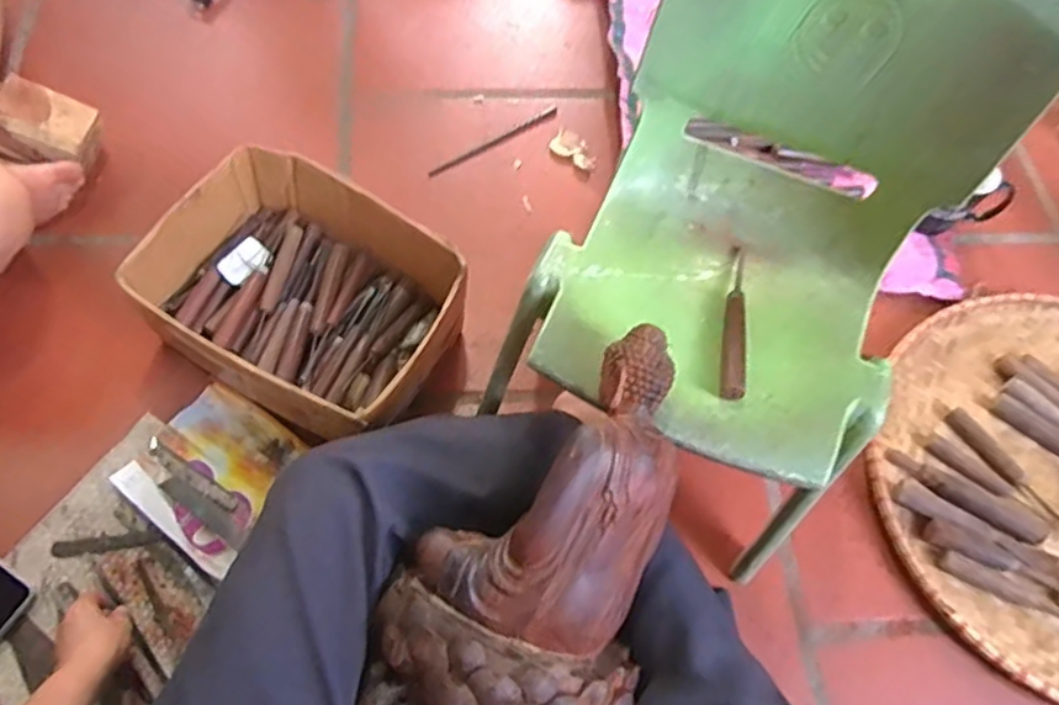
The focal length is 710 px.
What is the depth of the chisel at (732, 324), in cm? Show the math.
Endpoints: (738, 247), (732, 400)
Physical size ≈ 13.7 cm
Size in pixels = √((738 - 732)² + (400 - 247)²) = 153 px
Distance = focal length × physical size / size in pixels = 710 × 13.7 / 153 = 63.6 cm
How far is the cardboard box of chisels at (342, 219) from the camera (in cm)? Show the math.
Endpoints: (170, 207), (427, 377)
Physical size ≈ 35.6 cm
Size in pixels = √((427 - 170)² + (377 - 207)²) = 308 px
Distance = focal length × physical size / size in pixels = 710 × 35.6 / 308 = 82.1 cm
